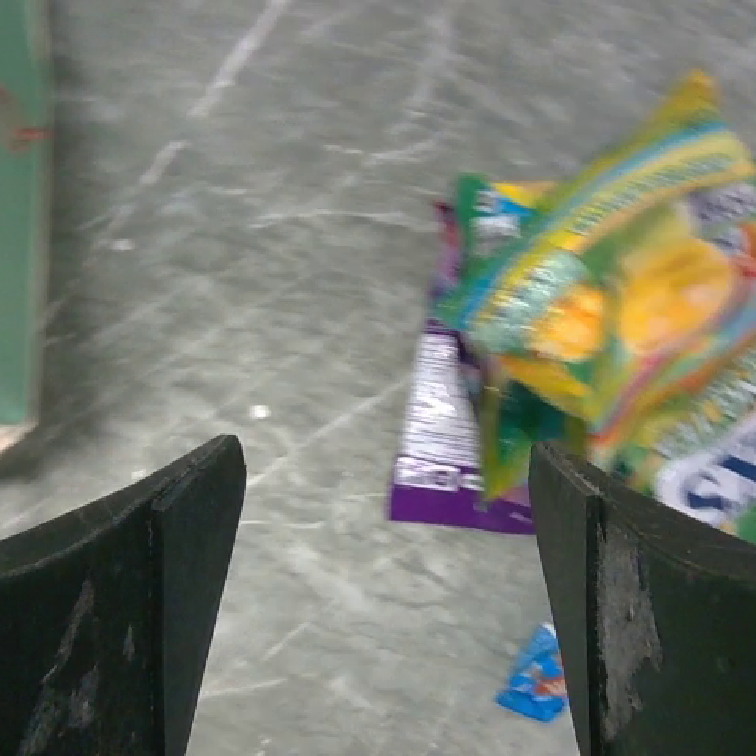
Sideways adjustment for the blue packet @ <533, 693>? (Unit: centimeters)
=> Approximately 6.3 cm right.
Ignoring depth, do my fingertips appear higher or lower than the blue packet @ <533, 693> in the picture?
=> In the picture, the fingertips appear higher than the blue packet @ <533, 693>.
